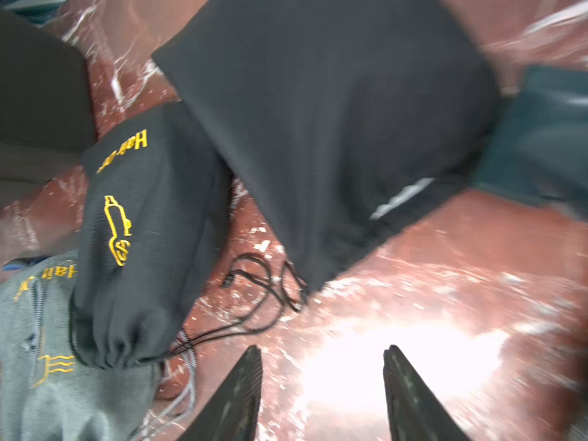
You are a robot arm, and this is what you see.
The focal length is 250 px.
<question>Moving the black drawstring bag located at 156,215 the least distance sideways to touch a side border, which border, left or right, would it touch? Format: JSON</question>
<answer>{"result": "left"}</answer>
<question>With columns numbered from the right edge, is the column shift that would bring the cloth located at 63,400 to the centre negative or positive? Format: JSON</question>
<answer>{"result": "negative"}</answer>
